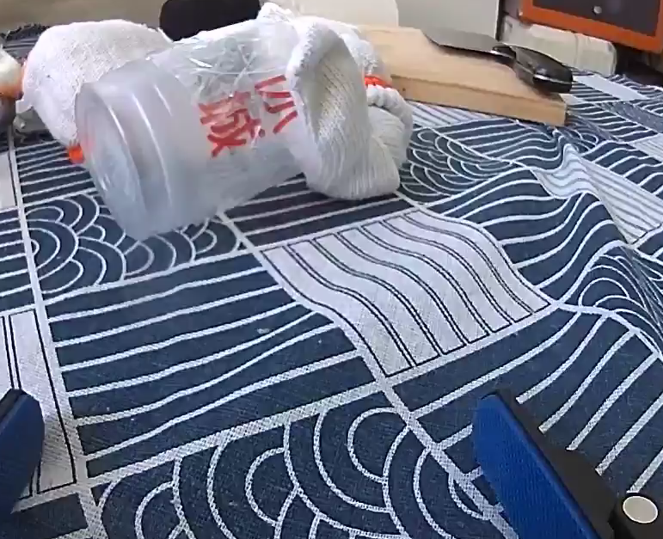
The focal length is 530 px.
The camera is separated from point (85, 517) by 0.09 m.
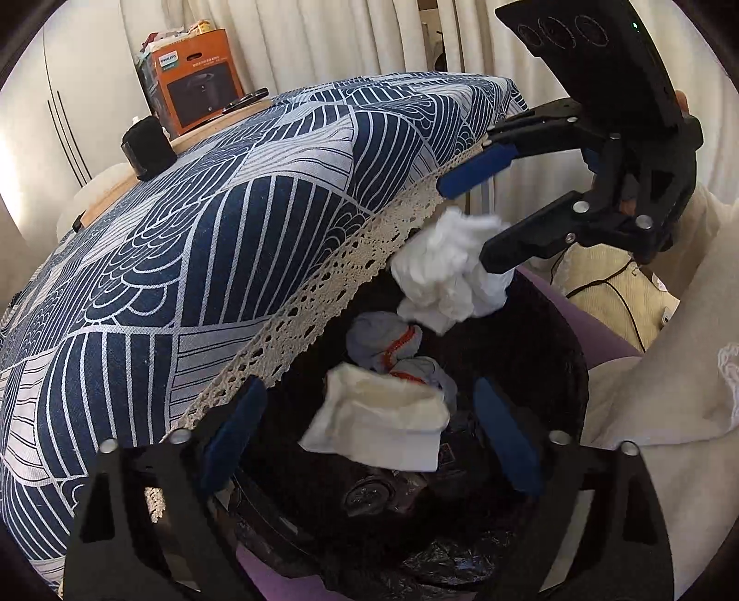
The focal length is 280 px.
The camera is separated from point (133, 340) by 0.07 m.
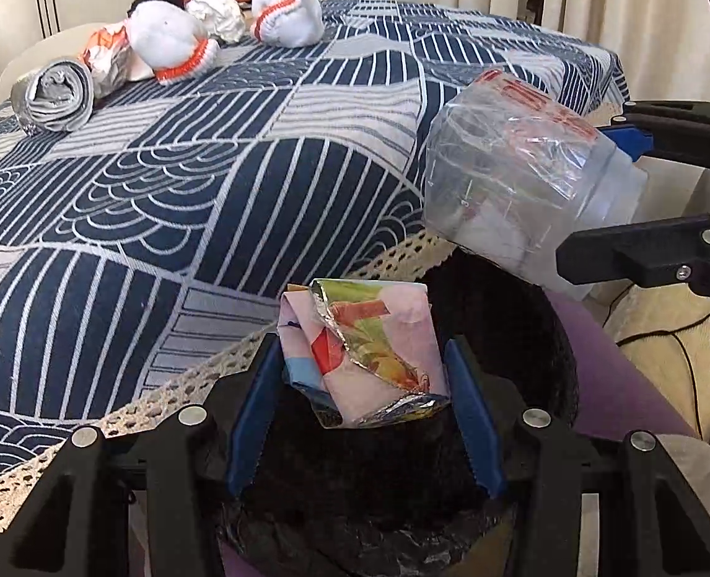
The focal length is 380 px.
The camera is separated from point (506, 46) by 0.29 m.
